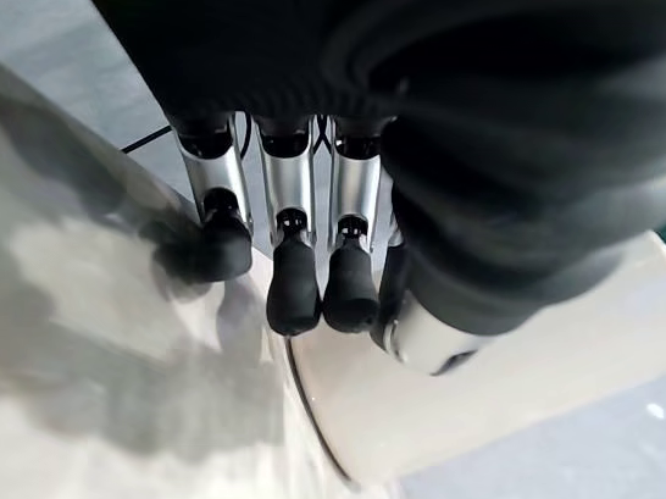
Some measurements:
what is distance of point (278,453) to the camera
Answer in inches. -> 4.9 in
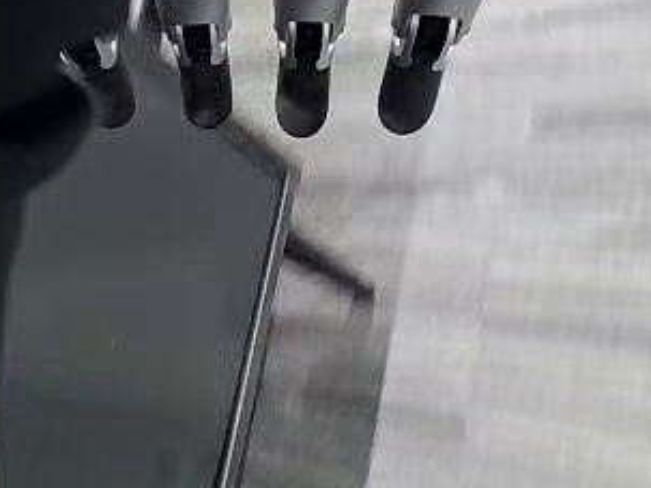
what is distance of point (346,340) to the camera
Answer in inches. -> 29.1 in
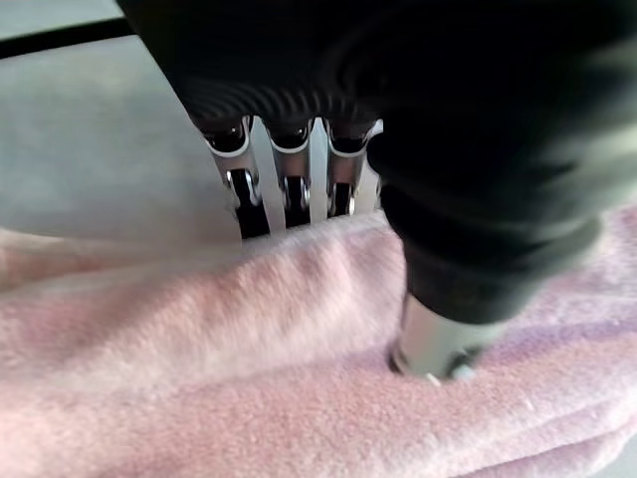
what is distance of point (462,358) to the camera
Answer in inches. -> 3.8 in
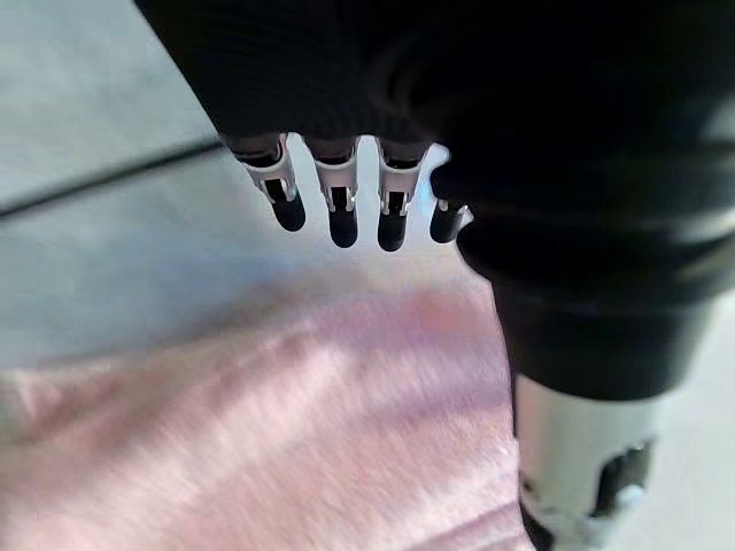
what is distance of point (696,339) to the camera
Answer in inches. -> 2.5 in
